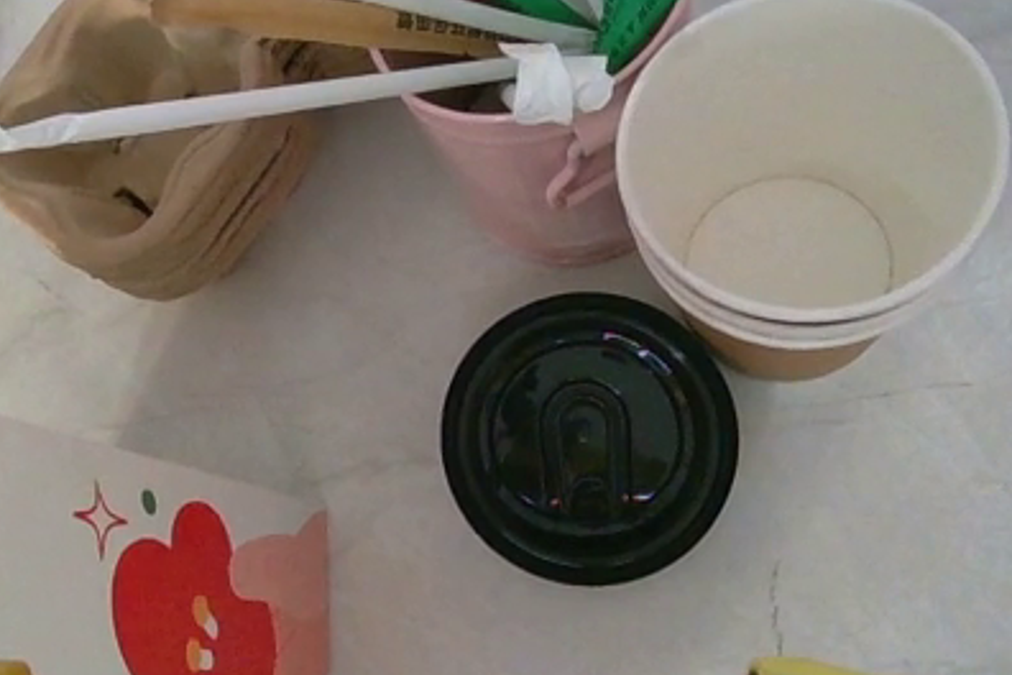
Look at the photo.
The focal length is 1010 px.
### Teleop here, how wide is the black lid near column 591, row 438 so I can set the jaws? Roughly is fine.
9 cm.

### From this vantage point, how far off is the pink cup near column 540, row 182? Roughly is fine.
31 cm.

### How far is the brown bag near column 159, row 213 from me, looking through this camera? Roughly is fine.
34 cm.

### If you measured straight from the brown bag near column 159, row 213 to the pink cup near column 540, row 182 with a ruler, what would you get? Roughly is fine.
13 cm.

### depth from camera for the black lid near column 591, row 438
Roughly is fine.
33 cm.

